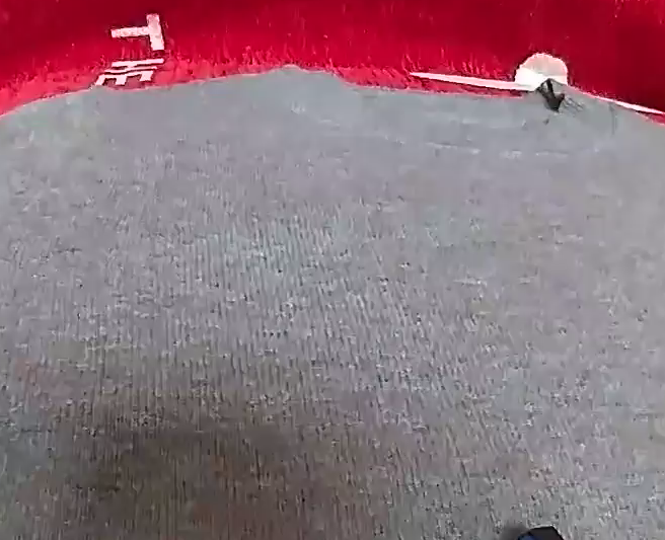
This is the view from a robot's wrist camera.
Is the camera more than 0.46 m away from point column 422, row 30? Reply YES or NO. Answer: NO.
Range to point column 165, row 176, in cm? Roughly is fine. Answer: Looks like 21 cm.
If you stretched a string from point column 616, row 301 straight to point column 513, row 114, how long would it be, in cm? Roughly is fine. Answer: Somewhere around 14 cm.
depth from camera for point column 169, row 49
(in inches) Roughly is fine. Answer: Somewhere near 14 in.
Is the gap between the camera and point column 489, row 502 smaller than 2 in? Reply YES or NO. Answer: NO.
